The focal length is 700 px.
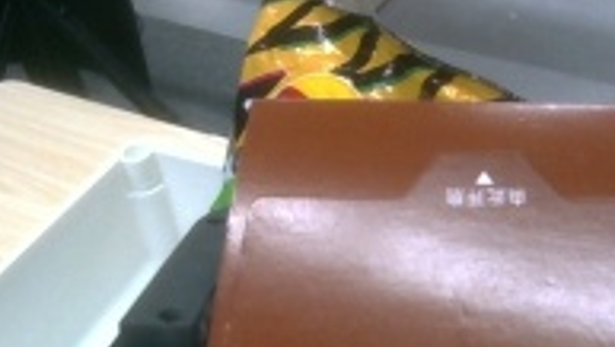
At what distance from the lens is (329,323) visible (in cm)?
7.2

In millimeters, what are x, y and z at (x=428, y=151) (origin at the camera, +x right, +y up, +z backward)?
(15, 3, -85)

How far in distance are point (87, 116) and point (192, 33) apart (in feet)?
4.871

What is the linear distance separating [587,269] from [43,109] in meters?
0.592

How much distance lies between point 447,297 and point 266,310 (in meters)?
0.019

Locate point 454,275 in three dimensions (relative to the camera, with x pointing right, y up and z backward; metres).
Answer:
(0.016, -0.011, -0.073)

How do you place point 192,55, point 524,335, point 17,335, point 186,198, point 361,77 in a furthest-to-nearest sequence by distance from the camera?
point 192,55
point 186,198
point 17,335
point 361,77
point 524,335

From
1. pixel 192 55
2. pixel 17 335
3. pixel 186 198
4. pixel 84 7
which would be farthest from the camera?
pixel 192 55

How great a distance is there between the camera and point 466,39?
190.7 centimetres

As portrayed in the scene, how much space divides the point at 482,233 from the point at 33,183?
1.657 ft

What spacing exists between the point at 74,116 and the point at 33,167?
2.59 inches

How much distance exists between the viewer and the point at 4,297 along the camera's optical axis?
0.355m

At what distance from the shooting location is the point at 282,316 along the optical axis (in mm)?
73

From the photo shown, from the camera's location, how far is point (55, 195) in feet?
1.705

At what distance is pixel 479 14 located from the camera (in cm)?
200.4

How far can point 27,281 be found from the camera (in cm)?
36.7

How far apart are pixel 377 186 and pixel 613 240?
1.09 inches

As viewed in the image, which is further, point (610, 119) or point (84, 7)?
point (84, 7)

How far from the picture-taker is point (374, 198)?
0.081m

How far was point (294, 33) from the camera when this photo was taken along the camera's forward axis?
30.4 centimetres

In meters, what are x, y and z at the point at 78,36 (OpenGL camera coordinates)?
(-0.469, 0.283, -1.516)

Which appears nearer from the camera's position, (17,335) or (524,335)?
(524,335)

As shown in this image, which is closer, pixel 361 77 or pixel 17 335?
pixel 361 77
